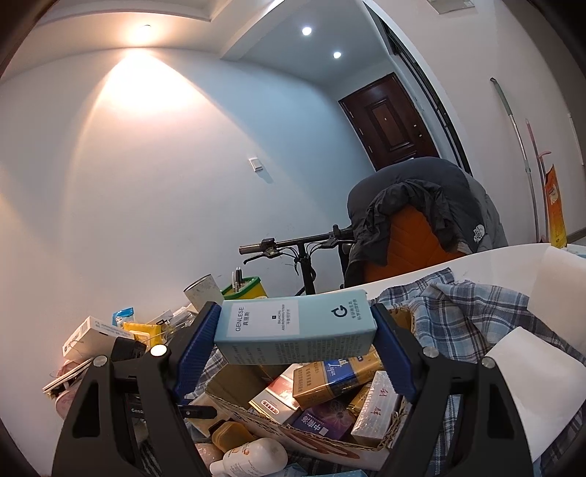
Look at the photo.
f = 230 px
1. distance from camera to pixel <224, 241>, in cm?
Around 110.9 cm.
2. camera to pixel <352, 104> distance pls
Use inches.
Around 131.9 in.
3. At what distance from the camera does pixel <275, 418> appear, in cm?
Around 18.3 cm.
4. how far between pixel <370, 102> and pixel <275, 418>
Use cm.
Around 423.9 cm.
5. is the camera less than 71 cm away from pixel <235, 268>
No.
